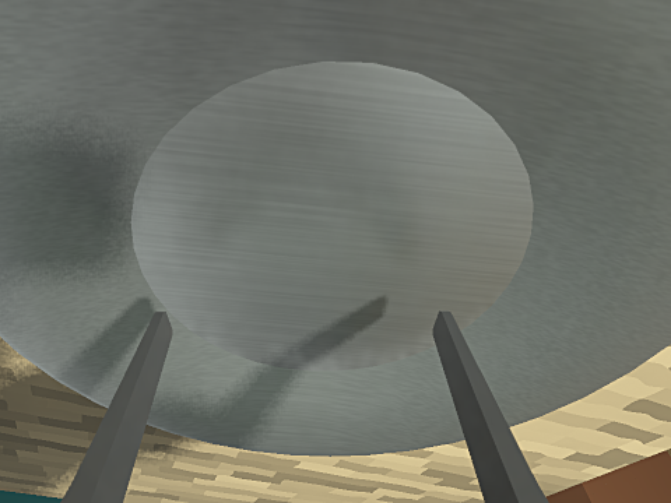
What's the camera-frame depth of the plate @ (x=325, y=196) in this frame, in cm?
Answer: Approx. 11.2 centimetres.
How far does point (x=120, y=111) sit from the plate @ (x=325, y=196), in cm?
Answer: Approx. 5.9 centimetres.
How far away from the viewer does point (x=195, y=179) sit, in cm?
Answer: Approx. 10.5 centimetres.
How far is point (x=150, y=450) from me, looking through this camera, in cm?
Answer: Approx. 23.7 centimetres.
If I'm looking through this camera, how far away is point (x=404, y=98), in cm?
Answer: Approx. 9.5 centimetres.
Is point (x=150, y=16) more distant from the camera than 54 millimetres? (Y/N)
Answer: Y.
